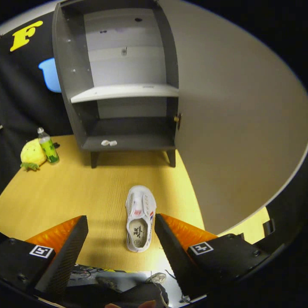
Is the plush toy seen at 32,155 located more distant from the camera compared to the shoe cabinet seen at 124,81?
No.

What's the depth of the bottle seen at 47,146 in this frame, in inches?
18 in.

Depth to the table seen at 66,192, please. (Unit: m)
0.40 m.

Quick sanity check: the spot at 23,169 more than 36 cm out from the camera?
Yes.

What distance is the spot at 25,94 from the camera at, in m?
0.49 m.

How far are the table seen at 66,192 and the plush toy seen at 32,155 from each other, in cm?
28 cm.

